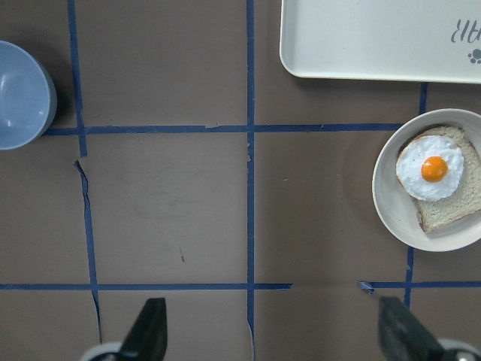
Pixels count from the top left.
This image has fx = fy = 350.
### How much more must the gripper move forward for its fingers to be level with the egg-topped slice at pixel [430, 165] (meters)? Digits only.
0.313

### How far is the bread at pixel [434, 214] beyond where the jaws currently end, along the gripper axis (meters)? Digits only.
0.332

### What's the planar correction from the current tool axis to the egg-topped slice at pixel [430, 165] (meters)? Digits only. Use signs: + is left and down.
(-0.240, -0.046)

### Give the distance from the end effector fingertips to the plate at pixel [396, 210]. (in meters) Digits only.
0.401

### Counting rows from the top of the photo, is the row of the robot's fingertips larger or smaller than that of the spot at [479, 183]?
Larger

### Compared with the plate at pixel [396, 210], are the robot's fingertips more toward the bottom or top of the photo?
Bottom

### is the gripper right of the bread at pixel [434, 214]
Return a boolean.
False

